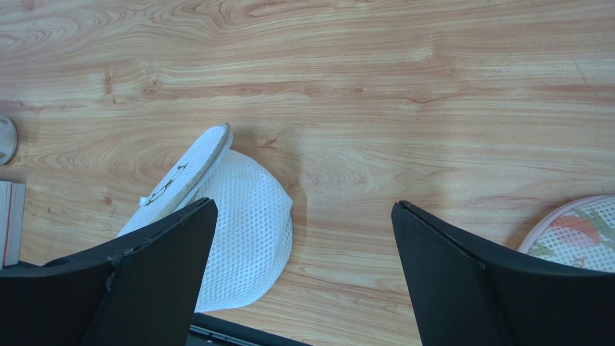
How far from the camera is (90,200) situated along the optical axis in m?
0.445

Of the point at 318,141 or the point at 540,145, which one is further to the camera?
the point at 318,141

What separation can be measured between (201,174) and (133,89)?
256 mm

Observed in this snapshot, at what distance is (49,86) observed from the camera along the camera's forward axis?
1.623 ft

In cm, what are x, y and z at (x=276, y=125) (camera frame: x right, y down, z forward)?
(-3.0, -5.1, 34.1)

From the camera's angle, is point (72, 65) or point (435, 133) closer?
point (435, 133)

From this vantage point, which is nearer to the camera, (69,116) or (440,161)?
(440,161)

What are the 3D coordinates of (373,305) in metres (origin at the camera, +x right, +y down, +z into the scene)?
(0.066, 0.127, 0.292)

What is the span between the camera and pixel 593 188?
9.33 inches

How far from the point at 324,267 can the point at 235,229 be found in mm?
102

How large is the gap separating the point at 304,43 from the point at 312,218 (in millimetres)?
187

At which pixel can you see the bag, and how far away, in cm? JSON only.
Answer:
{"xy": [249, 230], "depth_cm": 27.5}

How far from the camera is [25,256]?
494mm

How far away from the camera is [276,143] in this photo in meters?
0.339

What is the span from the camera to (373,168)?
30.0cm

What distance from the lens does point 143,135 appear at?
1.356 feet

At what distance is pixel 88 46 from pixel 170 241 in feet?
1.665

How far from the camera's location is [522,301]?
0.060 metres
